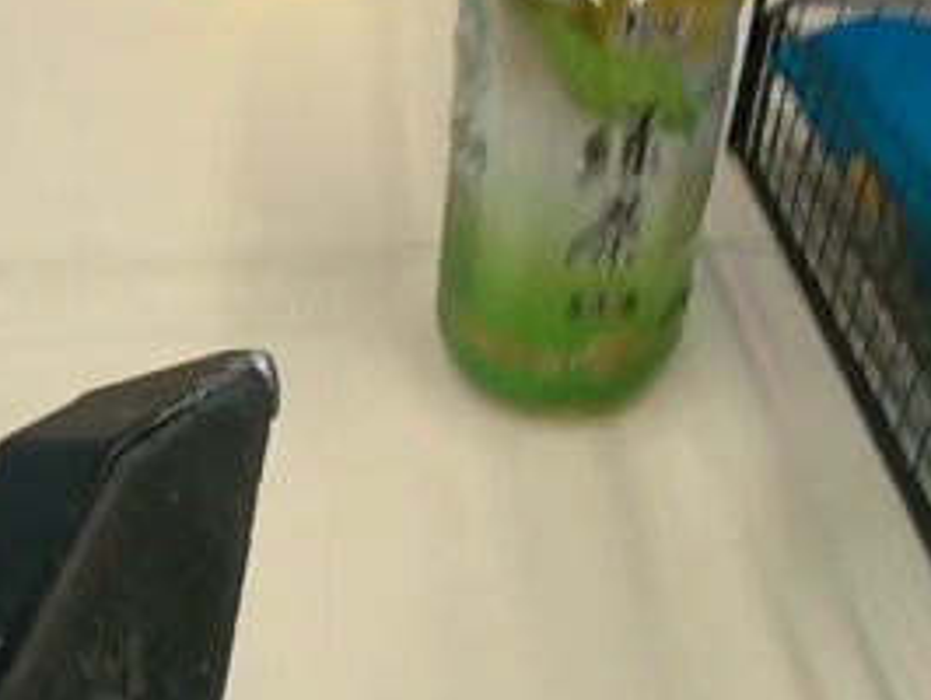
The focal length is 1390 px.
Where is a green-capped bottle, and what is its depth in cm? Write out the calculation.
Location: (600, 12)
Edge pixels: (456, 45), (726, 88)
Span in the image = √((726 - 456)² + (88 - 45)²) = 273 px
True span ≈ 5.9 cm
Distance = focal length × true span / span in the image = 1390 × 5.9 / 273 = 30.0 cm
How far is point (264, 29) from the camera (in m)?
0.46
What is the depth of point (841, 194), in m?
0.40
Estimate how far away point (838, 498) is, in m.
0.33
